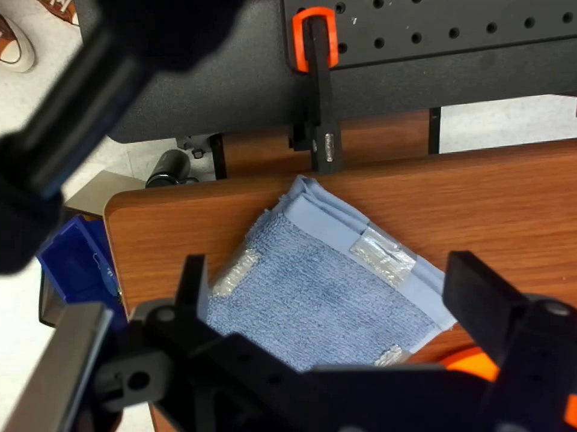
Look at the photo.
1. Give me the range from the camera to point (201, 95). Use centimetres. Answer in a sentence.
Along the camera's viewing axis, point (201, 95) is 31.0 centimeters out.
2. Could you check if point (543, 192) is closer to the camera than 70 centimeters?
Yes
3. what is distance of point (85, 357) to the camera
Use centimetres. Answer in a sentence.
By my estimate, point (85, 357) is 9.4 centimeters from the camera.
